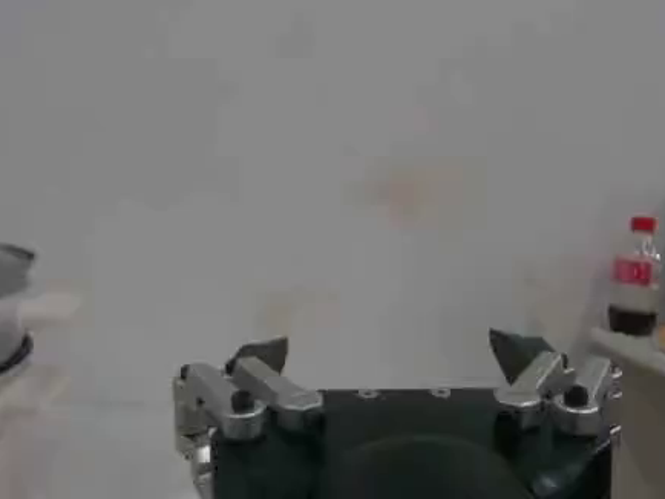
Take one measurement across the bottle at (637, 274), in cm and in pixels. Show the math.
Actual size ≈ 6.2 cm
Edge pixels: (614, 272), (659, 277)
Size in pixels = √((659 − 614)² + (277 − 272)²) = 45 px
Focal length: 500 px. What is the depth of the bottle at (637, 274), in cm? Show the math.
Distance = focal length × actual size / size in pixels = 500 × 6.2 / 45 = 68.9 cm
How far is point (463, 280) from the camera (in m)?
0.759
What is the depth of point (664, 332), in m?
0.644
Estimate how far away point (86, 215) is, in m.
0.644
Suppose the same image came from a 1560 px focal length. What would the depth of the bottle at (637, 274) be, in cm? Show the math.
Distance = focal length × actual size / size in pixels = 1560 × 6.2 / 45 = 214.9 cm
